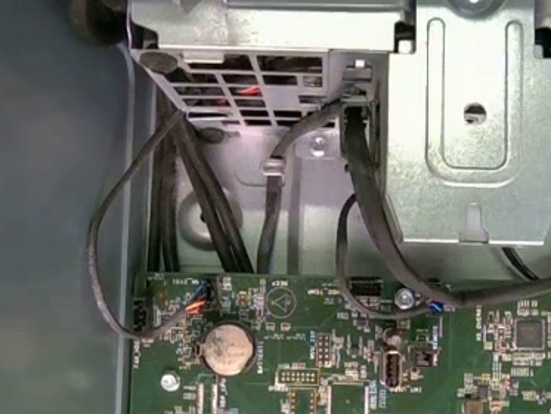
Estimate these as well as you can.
Quick check: how far is point [547, 219] from point [21, 101]? Report lengths in meters.
Answer: 0.146m.
Which of point [149, 331] and point [474, 148] is at the front, depth-wise?
Answer: Point [474, 148].
ok so point [95, 56] and point [21, 101], which one is further away from the camera in this shot
Answer: Point [95, 56].
Less than 0.4m from the camera: is that where point [334, 362] is? Yes or no?
Answer: Yes.
